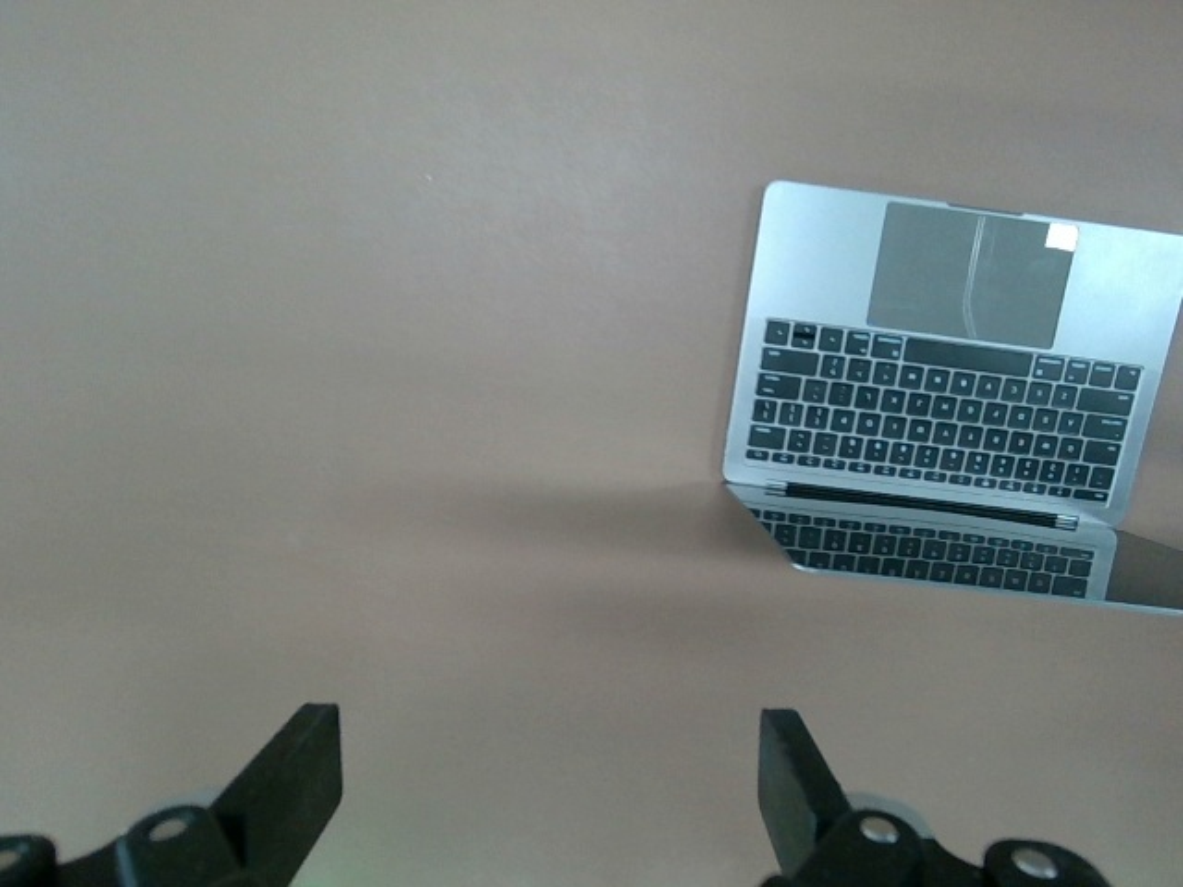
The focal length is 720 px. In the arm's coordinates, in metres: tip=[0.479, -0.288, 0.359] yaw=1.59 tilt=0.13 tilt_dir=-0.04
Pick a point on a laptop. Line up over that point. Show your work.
Laptop: pixel (943, 396)
Going straight down, the gripper lands at: (586, 430)
Error right in the image: about 0.255 m
Error up in the image: about 0.021 m
Image right, in the arm's axes = (cos(yaw), sin(yaw)) = (cos(1.59), sin(1.59)) = (-0.019, 1.000)
Image up, in the arm's axes = (-sin(yaw), cos(yaw)) = (-1.000, -0.019)
Move = error right * image right + error up * image up = 0.255 * (-0.019, 1.000) + 0.021 * (-1.000, -0.019) = (-0.026, 0.255) m
New position = tip + move = (0.479, -0.288) + (-0.026, 0.255) = (0.453, -0.033) m
Distance to move = sqrt((-0.026)^2 + 0.255^2) = 0.256 m
Already lined up (within 0.02 m)? 0.256 >= 0.02, so no
